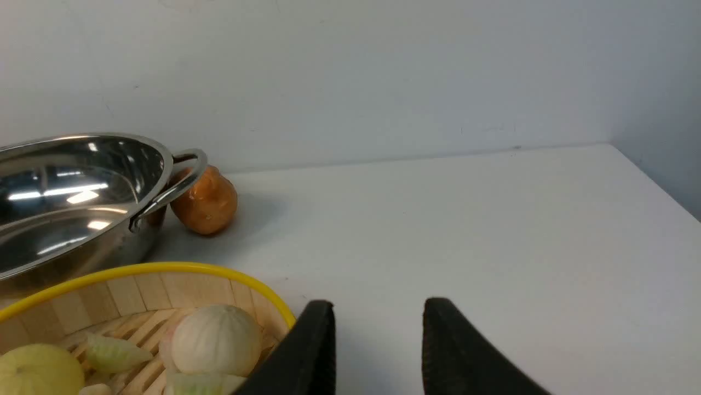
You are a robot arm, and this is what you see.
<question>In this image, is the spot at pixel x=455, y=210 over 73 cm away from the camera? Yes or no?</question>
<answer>no</answer>
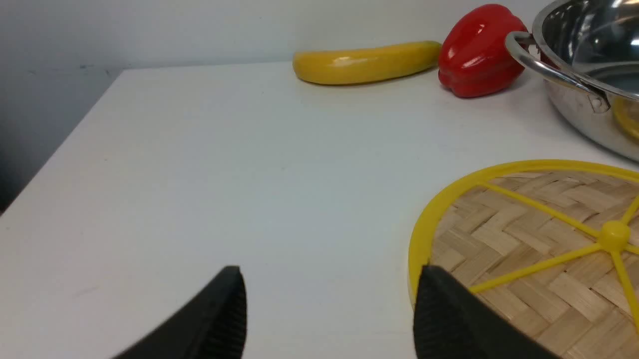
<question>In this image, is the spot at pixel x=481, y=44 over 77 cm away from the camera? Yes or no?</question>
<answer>no</answer>
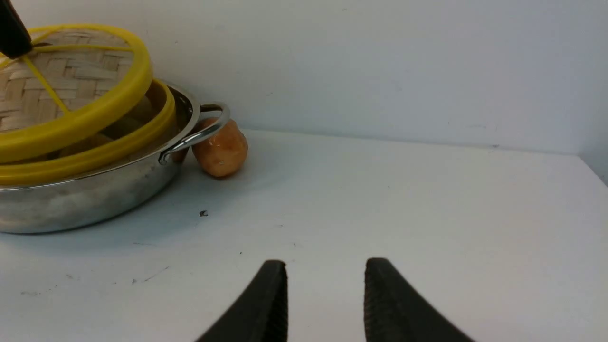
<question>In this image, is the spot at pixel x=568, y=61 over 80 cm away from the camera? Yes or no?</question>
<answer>no</answer>
